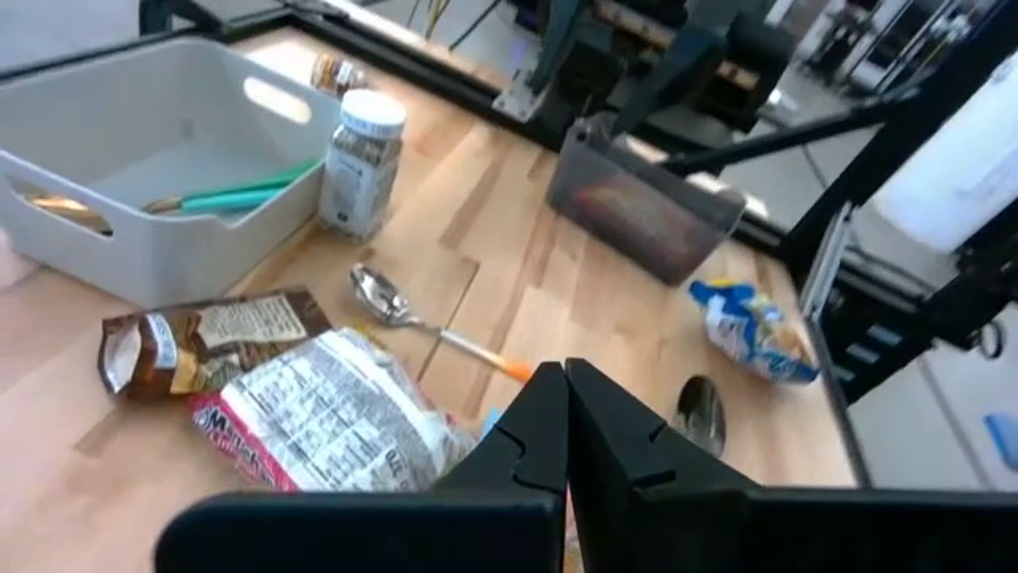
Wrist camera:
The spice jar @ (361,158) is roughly 5 cm across.
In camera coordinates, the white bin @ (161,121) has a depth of 39 cm.
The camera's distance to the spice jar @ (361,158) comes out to 36 cm.
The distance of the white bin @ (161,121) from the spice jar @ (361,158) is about 17 cm.
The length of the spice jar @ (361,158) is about 11 cm.
